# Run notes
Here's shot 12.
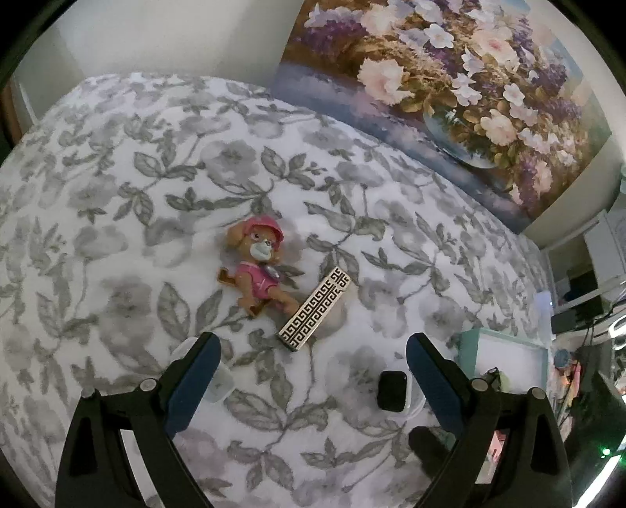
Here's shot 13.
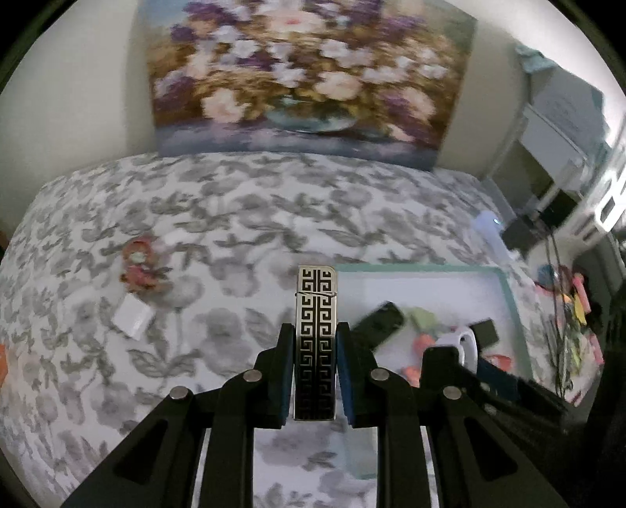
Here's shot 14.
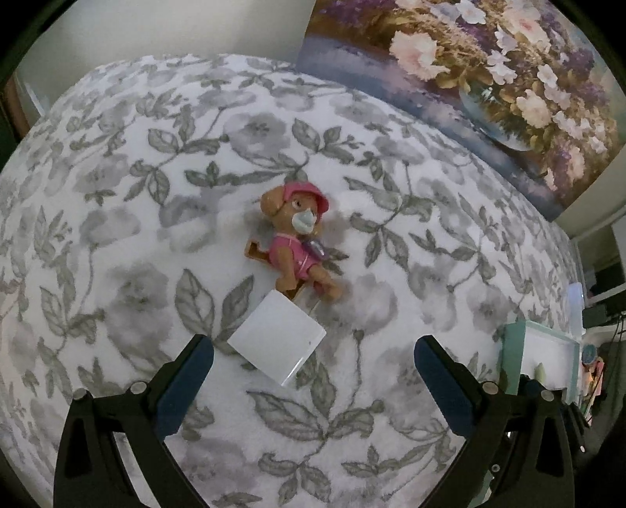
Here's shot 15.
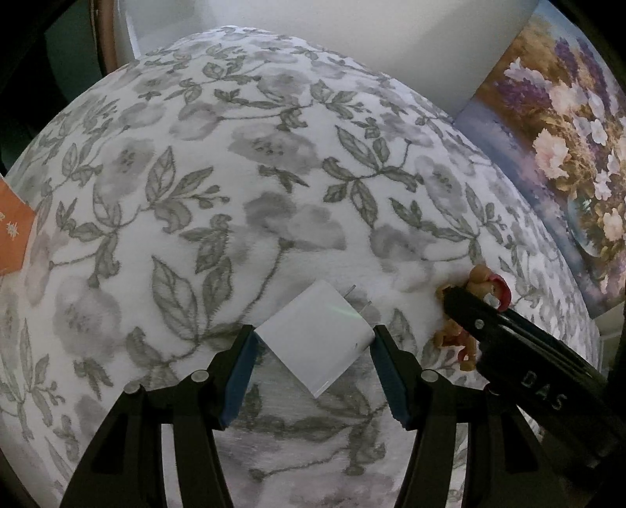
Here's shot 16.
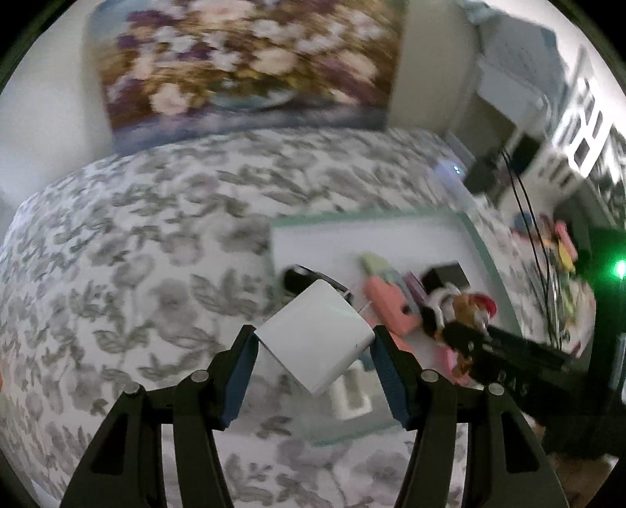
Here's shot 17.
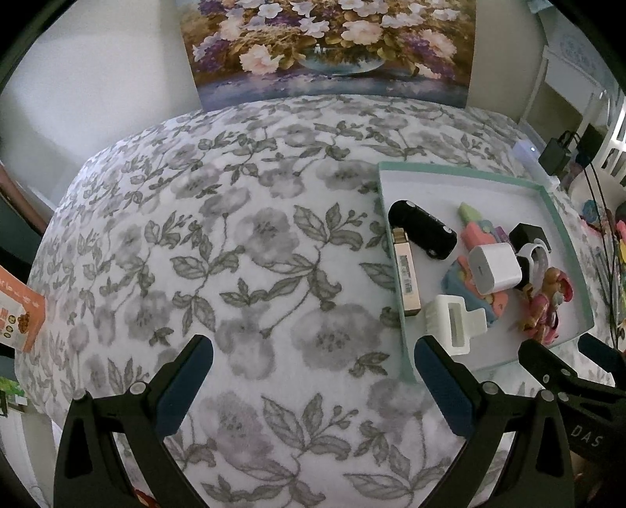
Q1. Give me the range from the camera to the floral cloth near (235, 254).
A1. 0.246 meters

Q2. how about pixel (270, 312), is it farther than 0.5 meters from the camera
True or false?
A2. false

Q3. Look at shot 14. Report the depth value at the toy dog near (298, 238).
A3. 0.150 meters

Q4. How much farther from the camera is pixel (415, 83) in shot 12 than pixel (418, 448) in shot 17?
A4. 0.100 meters

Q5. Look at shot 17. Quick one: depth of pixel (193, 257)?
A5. 0.249 meters

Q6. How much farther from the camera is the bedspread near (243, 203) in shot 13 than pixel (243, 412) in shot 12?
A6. 0.186 meters

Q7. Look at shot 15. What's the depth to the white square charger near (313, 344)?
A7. 0.103 meters

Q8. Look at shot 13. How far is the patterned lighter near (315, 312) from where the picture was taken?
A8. 0.117 meters

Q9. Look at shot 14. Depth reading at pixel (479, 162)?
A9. 0.291 meters

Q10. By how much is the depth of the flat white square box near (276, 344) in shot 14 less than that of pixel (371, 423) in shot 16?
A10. 0.064 meters

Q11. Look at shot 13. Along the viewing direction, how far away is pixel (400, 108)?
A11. 0.356 meters

